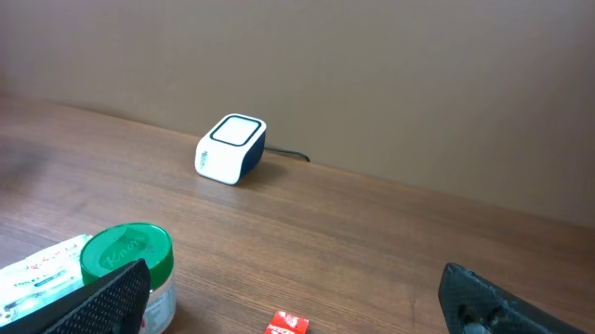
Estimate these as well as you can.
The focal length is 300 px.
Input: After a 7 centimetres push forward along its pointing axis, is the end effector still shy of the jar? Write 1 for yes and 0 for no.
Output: 1
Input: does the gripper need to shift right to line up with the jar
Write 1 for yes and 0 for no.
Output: 0
